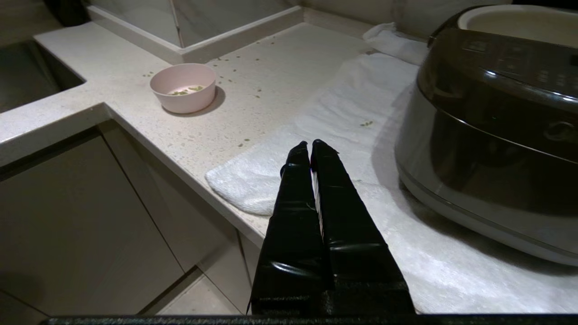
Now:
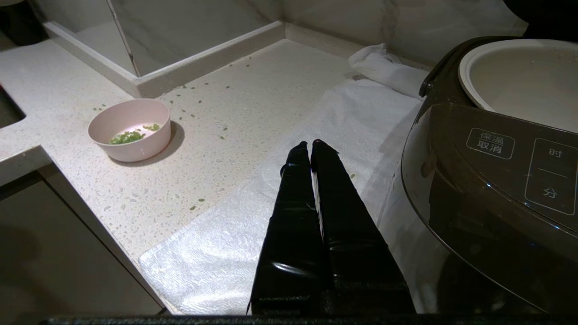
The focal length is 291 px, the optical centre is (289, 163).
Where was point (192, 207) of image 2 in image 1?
[240, 145]
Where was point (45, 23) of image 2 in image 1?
[89, 7]
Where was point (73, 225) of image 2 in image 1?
[120, 179]
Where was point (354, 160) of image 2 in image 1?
[371, 112]
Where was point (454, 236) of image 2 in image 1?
[453, 107]
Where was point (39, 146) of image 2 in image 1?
[103, 103]
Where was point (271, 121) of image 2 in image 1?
[298, 85]
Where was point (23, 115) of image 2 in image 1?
[84, 80]
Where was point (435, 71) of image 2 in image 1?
[439, 29]
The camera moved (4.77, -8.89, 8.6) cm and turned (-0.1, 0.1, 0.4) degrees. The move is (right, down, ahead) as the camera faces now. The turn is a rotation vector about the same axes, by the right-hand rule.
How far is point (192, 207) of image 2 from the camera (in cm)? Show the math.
Same point in image 1: (240, 145)
Lens distortion: small
Without the rotation = (240, 145) rotated by (0.1, -0.1, -0.4) degrees = (239, 145)
Shift in y = 145 - 207 = -62 px
Pixels from centre = 145 - 163 = -18 px
Depth = (focal length * move down - pixels from centre * move ahead) / shift = (291 * (-8.89) - (-18) * 8.6) / (-62) = (-2586.99 - (-154.8)) / (-62) = -2432.19 / (-62) = 39.2 cm
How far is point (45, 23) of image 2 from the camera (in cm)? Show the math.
Same point in image 1: (89, 7)
Lens distortion: small
Without the rotation = (89, 7) rotated by (0.1, -0.1, -0.4) degrees = (87, 8)
Shift in x = 87 - 45 = 42 px
Pixels from centre = 87 - 289 = -202 px
Depth = (focal length * move right - pixels from centre * move ahead) / shift = (291 * 4.77 - (-202) * 8.6) / 42 = (1388.07 - (-1737.2)) / 42 = 3125.27 / 42 = 74.4 cm
